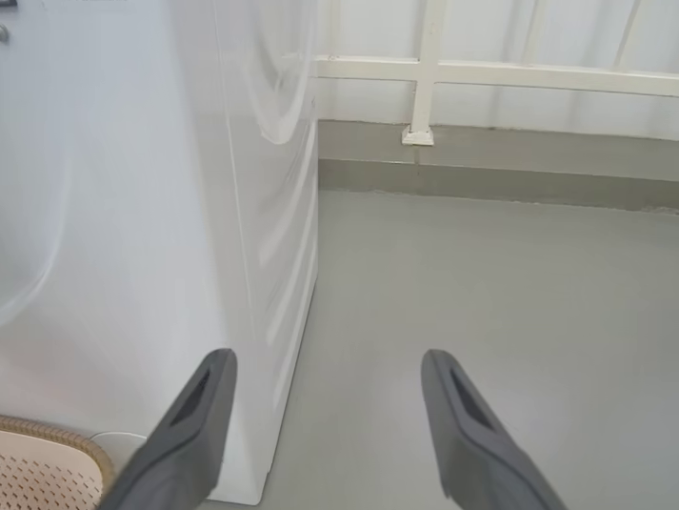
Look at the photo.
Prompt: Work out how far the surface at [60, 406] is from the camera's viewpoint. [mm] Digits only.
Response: 373

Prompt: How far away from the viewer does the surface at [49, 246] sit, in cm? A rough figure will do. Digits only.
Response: 29

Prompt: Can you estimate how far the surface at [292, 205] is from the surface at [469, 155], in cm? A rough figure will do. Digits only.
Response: 69

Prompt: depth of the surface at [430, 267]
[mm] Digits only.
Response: 868

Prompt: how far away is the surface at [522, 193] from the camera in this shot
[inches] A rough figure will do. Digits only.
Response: 42

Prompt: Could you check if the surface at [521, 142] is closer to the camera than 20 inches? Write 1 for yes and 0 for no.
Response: 0

